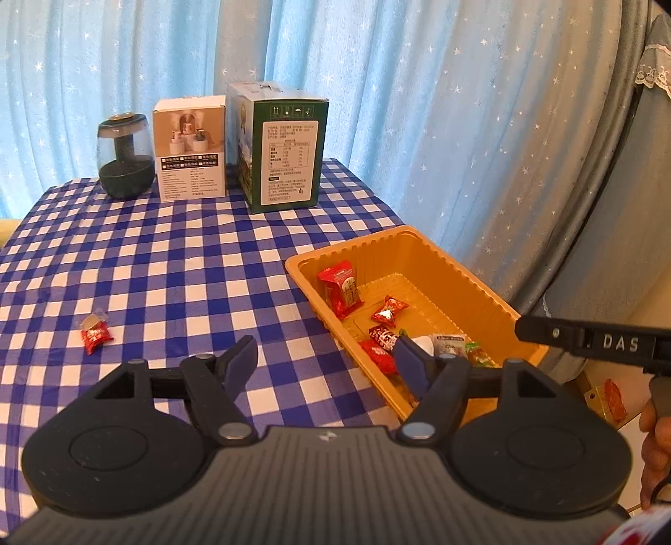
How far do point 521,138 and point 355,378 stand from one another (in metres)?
1.002

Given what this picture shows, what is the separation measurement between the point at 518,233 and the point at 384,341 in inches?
40.46

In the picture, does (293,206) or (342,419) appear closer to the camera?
(342,419)

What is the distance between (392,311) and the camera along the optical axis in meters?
0.385

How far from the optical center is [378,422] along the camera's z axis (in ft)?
0.932

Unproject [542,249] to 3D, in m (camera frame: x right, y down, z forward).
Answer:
(0.857, -0.064, 1.030)

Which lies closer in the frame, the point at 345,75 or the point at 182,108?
the point at 182,108

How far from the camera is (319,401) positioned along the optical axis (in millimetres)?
297

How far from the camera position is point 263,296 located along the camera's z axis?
0.399 metres

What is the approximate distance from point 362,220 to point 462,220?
0.651m

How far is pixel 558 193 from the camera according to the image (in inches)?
35.06

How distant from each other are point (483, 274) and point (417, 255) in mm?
962

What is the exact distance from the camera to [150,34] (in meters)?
0.536

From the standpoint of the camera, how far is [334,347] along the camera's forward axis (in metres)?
0.352

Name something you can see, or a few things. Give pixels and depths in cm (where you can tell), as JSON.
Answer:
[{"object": "orange plastic tray", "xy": [419, 245], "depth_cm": 44.1}, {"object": "small red candy", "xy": [389, 312], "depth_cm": 38.2}, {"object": "green box", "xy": [281, 147], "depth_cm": 48.3}, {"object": "dark glass jar", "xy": [124, 157]}, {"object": "white box", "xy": [191, 147], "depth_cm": 50.0}, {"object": "blue starred curtain", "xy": [419, 105], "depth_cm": 76.1}]

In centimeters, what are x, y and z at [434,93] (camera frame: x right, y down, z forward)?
(29.9, -47.4, 73.7)

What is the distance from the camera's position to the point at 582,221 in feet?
2.971

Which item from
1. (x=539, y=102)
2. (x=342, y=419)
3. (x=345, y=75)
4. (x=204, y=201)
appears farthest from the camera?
(x=539, y=102)
